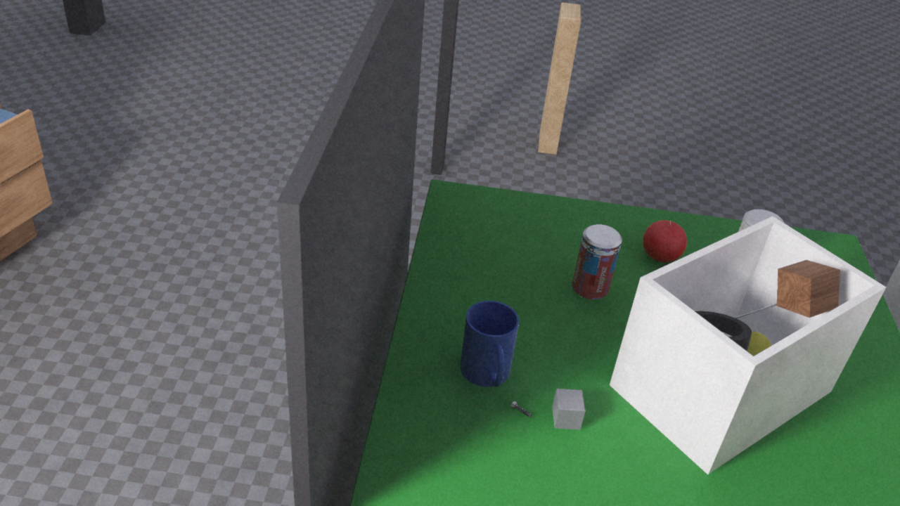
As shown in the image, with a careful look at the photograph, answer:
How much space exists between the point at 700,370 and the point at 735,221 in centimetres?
65.4

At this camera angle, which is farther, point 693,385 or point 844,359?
point 844,359

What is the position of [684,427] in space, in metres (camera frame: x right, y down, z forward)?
(0.336, 0.250, 1.197)

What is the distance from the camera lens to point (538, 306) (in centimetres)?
144.3

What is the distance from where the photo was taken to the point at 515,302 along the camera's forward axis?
144.6 centimetres

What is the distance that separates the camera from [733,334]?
1.251m

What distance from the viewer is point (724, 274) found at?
130.9 centimetres

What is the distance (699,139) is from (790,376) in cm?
239.7

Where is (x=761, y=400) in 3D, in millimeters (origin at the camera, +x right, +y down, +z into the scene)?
(427, 202, 1147)

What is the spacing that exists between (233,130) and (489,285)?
6.526 feet

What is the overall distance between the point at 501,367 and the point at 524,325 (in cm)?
20.1

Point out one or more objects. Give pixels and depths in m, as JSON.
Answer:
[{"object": "can", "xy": [596, 261], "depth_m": 1.411}]

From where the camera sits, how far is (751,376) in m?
1.066

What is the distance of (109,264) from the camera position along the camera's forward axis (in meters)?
2.511

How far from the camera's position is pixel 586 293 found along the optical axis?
1456mm

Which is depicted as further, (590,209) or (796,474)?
(590,209)

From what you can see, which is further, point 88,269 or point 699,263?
point 88,269

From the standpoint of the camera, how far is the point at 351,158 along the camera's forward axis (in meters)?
0.978
